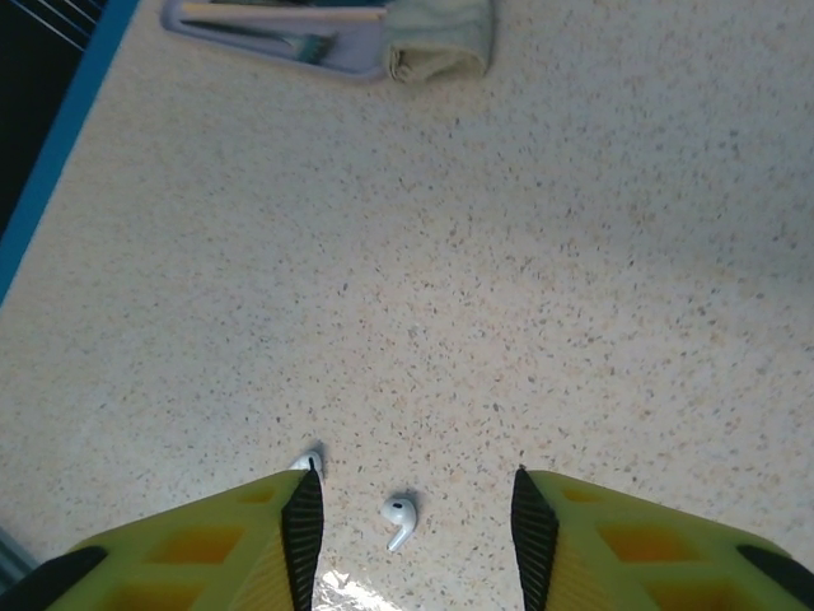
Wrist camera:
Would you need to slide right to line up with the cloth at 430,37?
yes
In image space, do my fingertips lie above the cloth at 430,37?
no
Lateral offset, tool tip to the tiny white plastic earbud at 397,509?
left: 0.009 meters
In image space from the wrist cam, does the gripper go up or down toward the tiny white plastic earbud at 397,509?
down
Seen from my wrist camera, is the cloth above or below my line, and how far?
up: 0.089 meters
